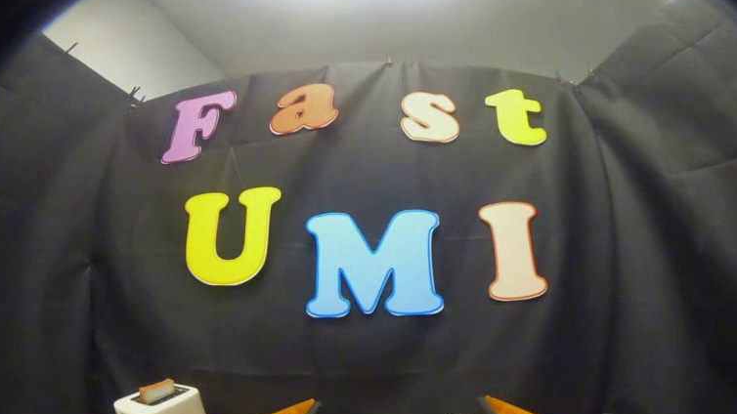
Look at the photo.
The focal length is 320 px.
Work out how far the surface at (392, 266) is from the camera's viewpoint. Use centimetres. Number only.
76.5
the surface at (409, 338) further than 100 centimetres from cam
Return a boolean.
false
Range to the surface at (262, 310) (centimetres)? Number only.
74.5
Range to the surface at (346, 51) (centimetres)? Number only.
162.4
